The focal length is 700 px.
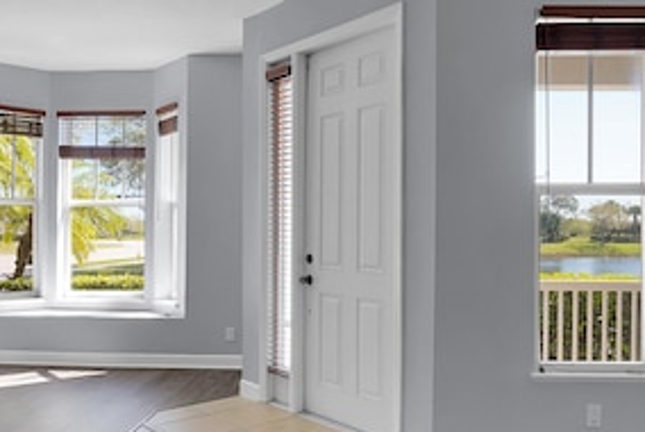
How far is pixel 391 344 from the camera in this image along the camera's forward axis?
382 centimetres

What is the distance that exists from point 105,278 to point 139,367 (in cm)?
104

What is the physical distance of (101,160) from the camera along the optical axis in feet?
22.1

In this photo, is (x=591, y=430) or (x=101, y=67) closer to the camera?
(x=591, y=430)

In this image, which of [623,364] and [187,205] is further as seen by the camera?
[187,205]

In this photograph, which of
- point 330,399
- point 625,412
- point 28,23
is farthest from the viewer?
point 28,23

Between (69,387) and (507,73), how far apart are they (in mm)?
3961

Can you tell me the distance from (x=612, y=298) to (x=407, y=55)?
5.67 feet

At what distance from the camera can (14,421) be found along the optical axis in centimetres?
442

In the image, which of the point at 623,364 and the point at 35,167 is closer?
the point at 623,364

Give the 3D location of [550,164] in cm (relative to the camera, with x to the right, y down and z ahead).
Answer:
(119, -26, 360)

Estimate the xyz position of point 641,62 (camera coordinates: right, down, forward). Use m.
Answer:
(1.67, -0.80, 3.61)

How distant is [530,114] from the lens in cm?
354

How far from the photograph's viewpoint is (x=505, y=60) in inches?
140

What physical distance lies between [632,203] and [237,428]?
263 cm

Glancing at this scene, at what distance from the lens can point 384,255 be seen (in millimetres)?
3986

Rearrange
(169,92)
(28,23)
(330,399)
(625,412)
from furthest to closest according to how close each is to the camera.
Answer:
(169,92)
(28,23)
(330,399)
(625,412)

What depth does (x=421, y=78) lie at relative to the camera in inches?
145

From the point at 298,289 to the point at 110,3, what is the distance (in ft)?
7.62

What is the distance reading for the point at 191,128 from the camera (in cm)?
607

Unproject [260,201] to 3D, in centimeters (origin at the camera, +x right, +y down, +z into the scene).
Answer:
(-44, -10, 495)

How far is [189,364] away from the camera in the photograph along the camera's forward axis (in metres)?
6.13

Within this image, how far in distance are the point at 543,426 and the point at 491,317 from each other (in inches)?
24.2
